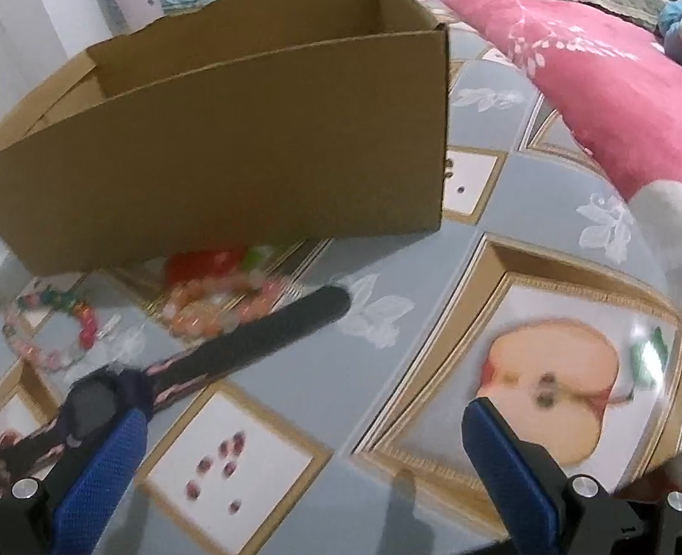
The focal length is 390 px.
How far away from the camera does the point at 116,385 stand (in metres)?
0.16

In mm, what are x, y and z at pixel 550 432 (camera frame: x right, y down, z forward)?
(87, 61, 133)

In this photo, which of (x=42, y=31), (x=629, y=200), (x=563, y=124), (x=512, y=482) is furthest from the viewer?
(x=42, y=31)

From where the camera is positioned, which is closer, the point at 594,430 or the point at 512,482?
the point at 512,482

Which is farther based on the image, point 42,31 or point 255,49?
point 42,31

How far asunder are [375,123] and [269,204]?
71mm

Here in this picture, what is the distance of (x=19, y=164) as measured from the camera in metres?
0.16

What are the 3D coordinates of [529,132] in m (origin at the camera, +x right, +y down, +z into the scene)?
(0.135, -0.103, 0.240)

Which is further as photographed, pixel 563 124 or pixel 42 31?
pixel 42 31

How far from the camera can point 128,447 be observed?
0.289ft

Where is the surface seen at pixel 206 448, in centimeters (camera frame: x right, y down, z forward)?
(-5.7, 7.4, 15.1)

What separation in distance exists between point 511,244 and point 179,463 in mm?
195

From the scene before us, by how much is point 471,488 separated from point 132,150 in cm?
21.3

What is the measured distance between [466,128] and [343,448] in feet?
0.75

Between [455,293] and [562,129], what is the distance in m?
0.17

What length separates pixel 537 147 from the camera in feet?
0.75

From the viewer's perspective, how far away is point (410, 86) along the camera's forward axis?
0.466 feet

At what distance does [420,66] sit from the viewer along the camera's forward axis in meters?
0.14

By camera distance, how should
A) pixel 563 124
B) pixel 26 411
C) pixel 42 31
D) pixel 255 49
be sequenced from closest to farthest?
pixel 26 411 → pixel 563 124 → pixel 255 49 → pixel 42 31

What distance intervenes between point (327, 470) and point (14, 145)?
0.23 m

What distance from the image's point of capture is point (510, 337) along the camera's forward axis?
163 millimetres

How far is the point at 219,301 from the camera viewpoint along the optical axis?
200mm

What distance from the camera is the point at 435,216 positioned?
0.663 feet
